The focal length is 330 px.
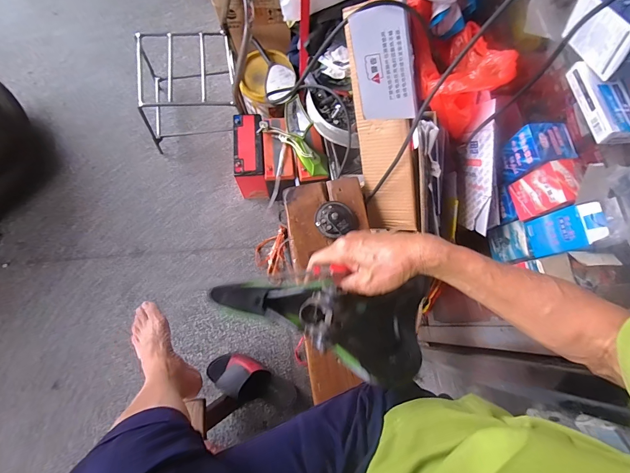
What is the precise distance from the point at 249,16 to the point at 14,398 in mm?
1068

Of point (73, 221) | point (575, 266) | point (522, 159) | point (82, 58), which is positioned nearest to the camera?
point (575, 266)

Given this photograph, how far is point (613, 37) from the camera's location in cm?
32.2

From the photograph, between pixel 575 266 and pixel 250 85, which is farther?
pixel 250 85

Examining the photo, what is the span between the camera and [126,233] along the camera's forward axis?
0.974 meters

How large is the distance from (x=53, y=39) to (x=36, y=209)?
67.9 cm

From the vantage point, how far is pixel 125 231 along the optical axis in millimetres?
976

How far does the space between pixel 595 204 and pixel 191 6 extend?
143.1 cm

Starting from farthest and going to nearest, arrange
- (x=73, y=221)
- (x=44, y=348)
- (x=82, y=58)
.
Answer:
(x=82, y=58), (x=73, y=221), (x=44, y=348)

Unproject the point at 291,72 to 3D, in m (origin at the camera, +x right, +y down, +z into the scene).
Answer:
(-0.063, -0.466, 0.905)

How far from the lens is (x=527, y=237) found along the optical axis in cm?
48.6

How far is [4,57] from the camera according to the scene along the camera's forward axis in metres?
1.181

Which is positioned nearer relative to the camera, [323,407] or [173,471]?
[173,471]

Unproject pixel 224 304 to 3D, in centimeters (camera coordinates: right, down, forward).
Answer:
(-9.5, 7.2, 36.0)

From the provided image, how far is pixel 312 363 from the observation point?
52.4 cm

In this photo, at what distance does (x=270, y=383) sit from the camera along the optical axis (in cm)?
84.4

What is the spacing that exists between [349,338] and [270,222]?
65.7cm

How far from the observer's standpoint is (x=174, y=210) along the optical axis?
992mm

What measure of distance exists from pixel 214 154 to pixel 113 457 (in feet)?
2.877

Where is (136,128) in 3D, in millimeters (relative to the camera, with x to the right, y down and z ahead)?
(-563, -344, 1059)

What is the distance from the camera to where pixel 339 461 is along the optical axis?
1.192ft

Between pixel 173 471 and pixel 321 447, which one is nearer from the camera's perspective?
pixel 173 471

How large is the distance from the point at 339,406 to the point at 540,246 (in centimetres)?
36.4
